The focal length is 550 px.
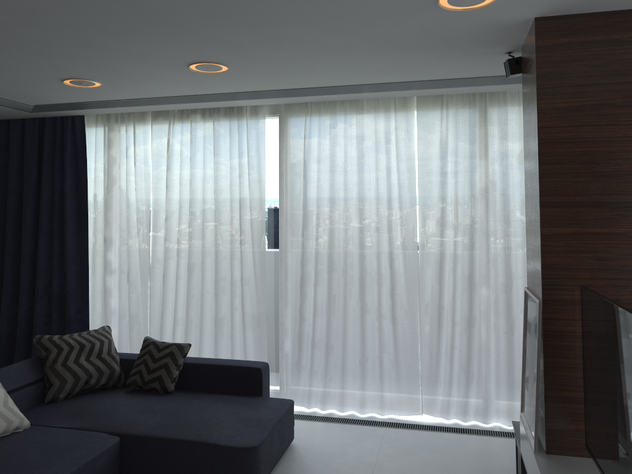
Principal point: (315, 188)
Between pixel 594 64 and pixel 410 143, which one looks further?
pixel 410 143

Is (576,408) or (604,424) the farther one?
(576,408)

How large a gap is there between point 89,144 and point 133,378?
89.9 inches

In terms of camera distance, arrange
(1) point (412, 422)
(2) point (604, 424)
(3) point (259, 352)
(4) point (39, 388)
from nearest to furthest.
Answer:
(2) point (604, 424), (4) point (39, 388), (1) point (412, 422), (3) point (259, 352)

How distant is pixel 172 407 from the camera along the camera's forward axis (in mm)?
3642

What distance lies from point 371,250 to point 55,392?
2.53 meters

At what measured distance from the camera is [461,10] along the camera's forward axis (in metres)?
2.50

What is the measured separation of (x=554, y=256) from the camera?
2544mm

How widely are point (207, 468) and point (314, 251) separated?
188 centimetres

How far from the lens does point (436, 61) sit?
11.0 feet

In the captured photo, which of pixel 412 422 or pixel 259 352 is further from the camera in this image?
pixel 259 352

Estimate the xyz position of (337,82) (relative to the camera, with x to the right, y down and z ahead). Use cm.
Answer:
(16, -75, 388)

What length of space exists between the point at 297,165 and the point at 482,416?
2.45 metres

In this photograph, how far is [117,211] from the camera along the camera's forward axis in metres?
5.10

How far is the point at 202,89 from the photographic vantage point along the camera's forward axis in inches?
161

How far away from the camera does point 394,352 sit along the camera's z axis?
432cm

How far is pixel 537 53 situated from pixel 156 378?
329cm

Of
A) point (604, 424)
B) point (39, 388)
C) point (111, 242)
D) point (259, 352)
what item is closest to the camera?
point (604, 424)

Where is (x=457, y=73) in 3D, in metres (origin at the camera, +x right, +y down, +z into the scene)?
(0.95, -0.77, 3.66)

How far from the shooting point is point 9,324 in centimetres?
519

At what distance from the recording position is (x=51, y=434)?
10.6 feet

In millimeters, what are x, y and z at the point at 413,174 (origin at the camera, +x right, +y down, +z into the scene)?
(785, -107, 4374)

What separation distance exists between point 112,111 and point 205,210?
123 centimetres
